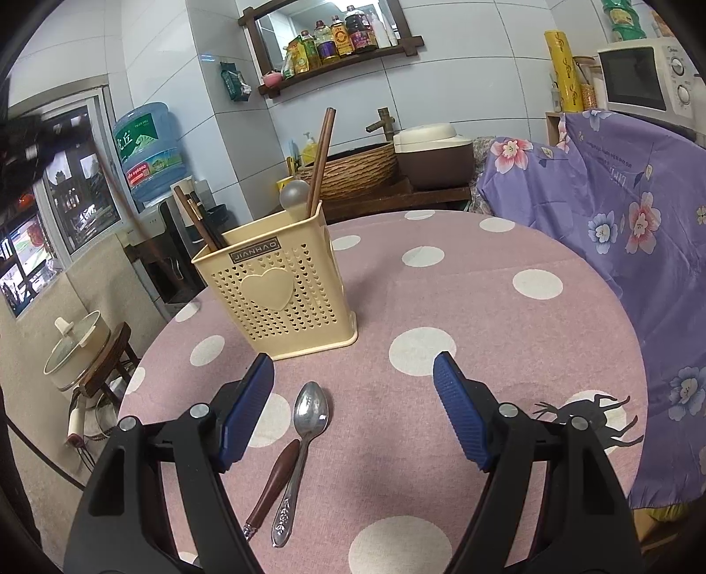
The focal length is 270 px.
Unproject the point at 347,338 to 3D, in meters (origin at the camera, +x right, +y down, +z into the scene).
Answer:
(-0.007, 0.062, 0.311)

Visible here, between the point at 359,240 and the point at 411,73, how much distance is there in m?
0.904

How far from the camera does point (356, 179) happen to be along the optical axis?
823 mm

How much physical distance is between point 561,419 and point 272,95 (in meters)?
1.454

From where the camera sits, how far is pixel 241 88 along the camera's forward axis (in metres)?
0.818

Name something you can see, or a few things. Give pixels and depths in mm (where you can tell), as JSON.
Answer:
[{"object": "stool", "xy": [107, 360]}, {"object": "pink dotted table", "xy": [486, 318], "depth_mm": 281}, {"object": "basket", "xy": [276, 294], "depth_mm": 269}, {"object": "brown-handled utensil", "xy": [272, 484], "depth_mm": 173}, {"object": "purple flowered cloth", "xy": [618, 212]}, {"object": "metal spoon", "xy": [305, 433], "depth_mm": 219}]

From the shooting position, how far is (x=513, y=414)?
2.66 inches

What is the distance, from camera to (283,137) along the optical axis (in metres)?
1.171

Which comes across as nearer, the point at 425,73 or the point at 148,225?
the point at 148,225

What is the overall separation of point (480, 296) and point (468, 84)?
3.510 ft

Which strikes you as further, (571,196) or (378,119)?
(378,119)

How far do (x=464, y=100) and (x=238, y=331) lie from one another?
119.2 centimetres

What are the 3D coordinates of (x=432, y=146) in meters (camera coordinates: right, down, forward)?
(0.209, -0.368, 0.636)

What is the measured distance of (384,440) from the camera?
0.199 metres

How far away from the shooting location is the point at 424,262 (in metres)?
0.416

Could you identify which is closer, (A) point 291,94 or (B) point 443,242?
(B) point 443,242

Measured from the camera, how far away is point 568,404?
0.161m

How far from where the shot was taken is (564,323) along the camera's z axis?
0.758ft
